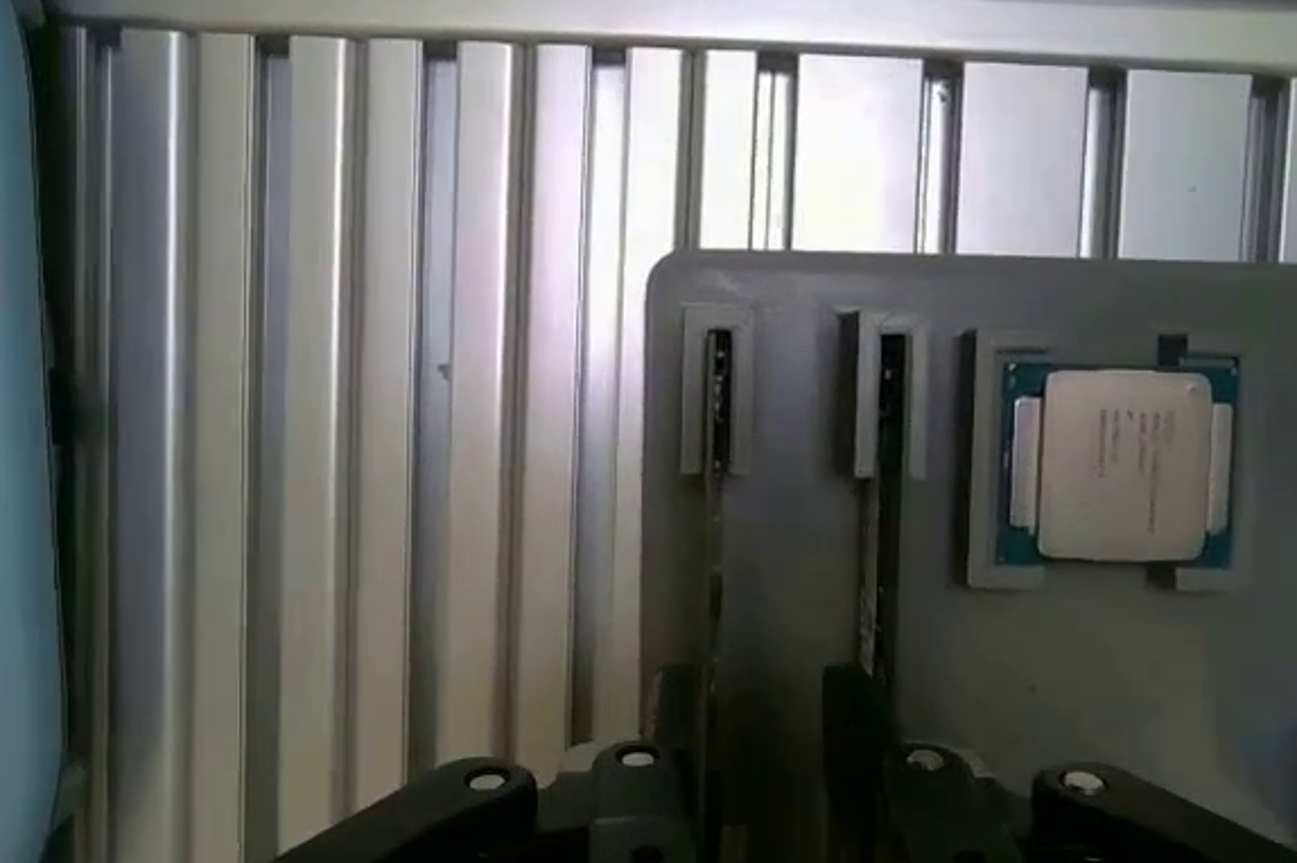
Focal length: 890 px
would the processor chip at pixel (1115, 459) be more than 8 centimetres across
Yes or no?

no

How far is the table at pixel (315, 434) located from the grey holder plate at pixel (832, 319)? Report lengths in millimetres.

roughly 127 millimetres

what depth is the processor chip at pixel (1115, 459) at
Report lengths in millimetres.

roughly 194 millimetres

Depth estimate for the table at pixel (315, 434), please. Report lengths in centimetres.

roughly 21.5 centimetres

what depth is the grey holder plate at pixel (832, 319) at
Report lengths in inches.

roughly 8.1 inches

